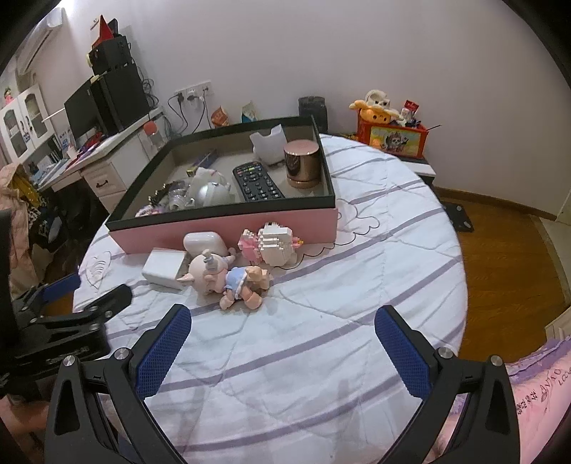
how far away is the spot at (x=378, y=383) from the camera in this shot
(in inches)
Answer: It's roughly 5.1in from the lens.
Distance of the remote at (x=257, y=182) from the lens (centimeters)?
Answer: Maybe 27.5cm.
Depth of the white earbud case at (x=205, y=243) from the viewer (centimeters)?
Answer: The camera is 20.3cm from the white earbud case at (x=205, y=243).
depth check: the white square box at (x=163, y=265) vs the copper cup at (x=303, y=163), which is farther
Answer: The copper cup is farther.
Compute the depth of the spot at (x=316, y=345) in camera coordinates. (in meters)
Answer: I'd estimate 0.160m.
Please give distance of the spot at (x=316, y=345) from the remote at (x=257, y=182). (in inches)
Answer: roughly 8.1in
